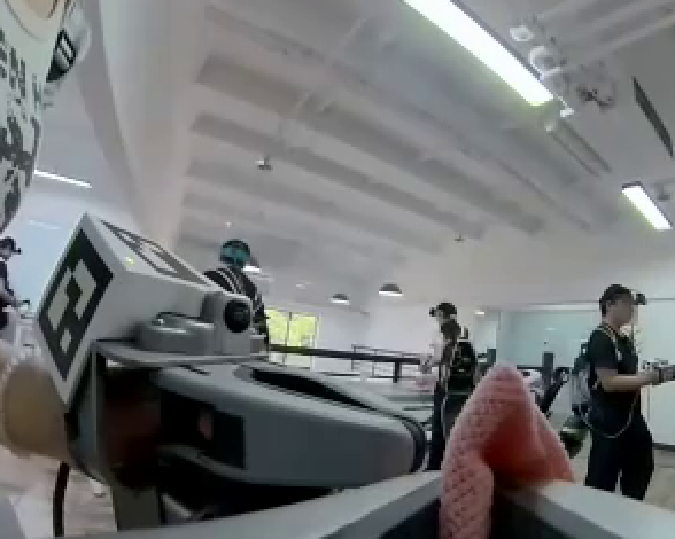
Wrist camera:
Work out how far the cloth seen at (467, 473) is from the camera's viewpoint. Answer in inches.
The camera is 2.9 in from the cloth seen at (467, 473).

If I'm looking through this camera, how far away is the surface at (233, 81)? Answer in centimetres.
Roughly 349.2 cm.

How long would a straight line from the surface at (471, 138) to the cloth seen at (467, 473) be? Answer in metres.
About 3.892 m.

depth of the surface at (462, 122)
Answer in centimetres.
The camera is 326.0 cm from the surface at (462, 122).

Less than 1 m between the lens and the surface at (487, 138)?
No

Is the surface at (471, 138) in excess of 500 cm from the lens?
No

